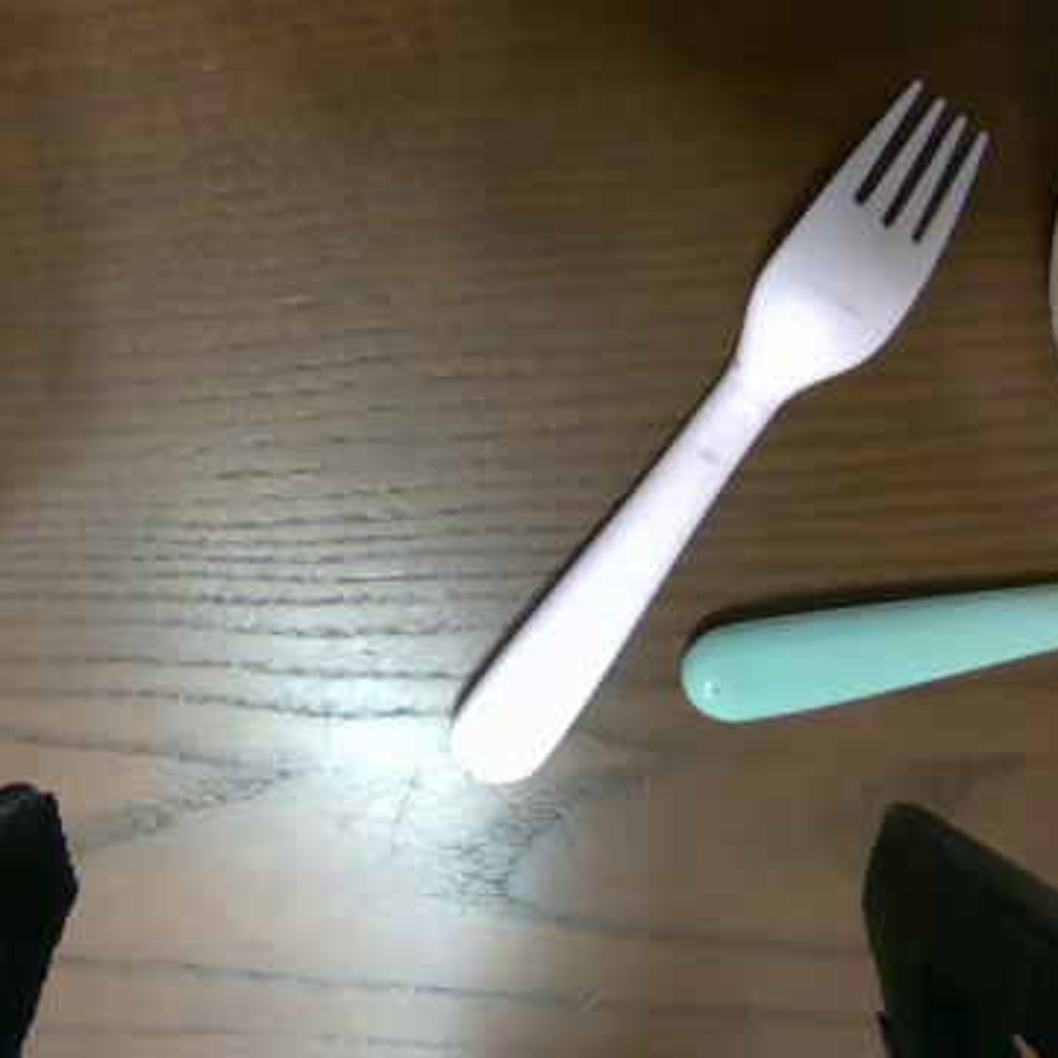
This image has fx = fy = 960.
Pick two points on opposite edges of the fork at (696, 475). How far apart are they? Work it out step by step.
Actual size ≈ 16.0 cm
Edge pixels: (474, 773), (962, 122)
Size in the image = √((962 - 474)² + (773 - 122)²) = 814 px
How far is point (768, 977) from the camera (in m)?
0.23
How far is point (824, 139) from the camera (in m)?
0.17
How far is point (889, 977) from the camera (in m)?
0.09
